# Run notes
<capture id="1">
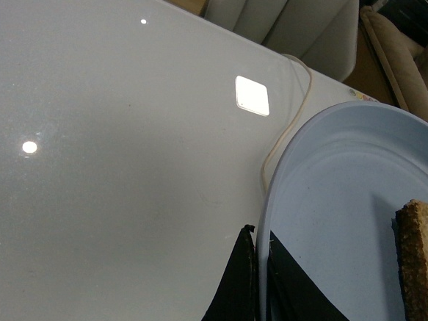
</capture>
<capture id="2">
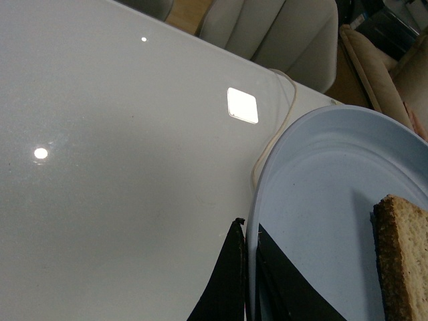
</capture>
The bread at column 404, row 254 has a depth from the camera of 5.2 inches.
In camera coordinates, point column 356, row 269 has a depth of 5.1 inches.
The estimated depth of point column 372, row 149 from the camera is 6.6 inches.
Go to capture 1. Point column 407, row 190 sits 6.5 inches from the camera.
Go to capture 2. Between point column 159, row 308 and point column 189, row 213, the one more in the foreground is point column 159, row 308.
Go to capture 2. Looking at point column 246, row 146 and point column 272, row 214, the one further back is point column 246, row 146.
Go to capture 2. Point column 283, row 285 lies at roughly 2.7 inches from the camera.
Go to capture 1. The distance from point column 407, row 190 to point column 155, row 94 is 14.6 inches.
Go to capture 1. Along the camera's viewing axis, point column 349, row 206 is 5.6 inches out.
